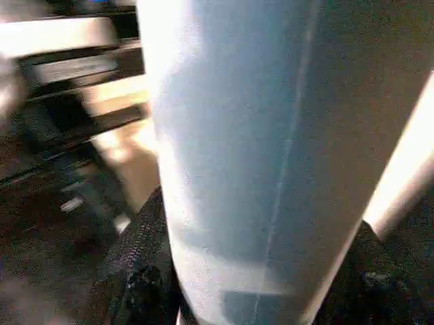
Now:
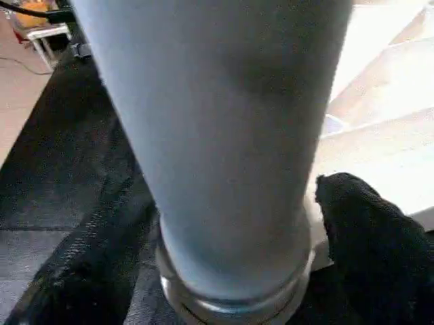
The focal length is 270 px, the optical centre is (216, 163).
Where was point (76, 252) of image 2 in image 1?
on the gripper
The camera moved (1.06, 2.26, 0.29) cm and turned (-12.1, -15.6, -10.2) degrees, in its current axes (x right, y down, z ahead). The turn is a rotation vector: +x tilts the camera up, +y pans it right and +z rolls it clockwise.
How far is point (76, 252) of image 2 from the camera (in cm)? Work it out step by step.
Match in image 1: it moves with the camera, so can't triangulate
Depth by eye ~ 6.2 cm
